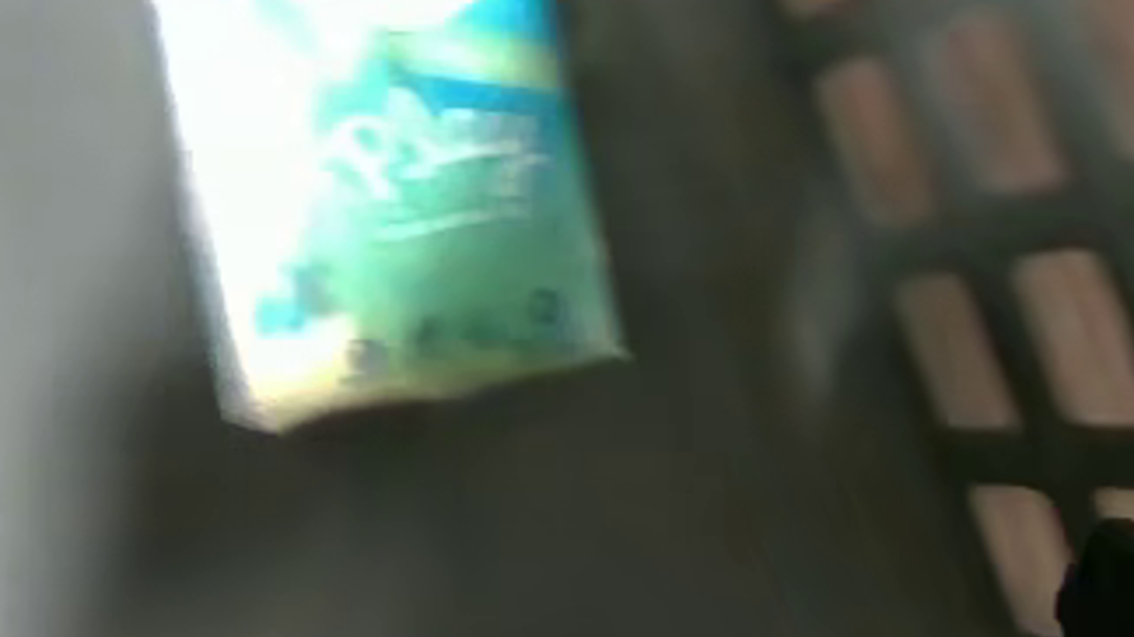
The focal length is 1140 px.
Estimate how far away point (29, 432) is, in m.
0.143
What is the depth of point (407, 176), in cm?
14.7
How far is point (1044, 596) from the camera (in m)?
0.177
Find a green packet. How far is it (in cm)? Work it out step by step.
Position in the image: (404, 267)
Endpoints: (181, 146), (563, 74)
Span in the image = √((563 - 181)² + (146 - 74)²) = 389 px
Actual span ≈ 5.2 cm
Distance = focal length · actual span / span in the image = 1140 · 5.2 / 389 = 15.2 cm
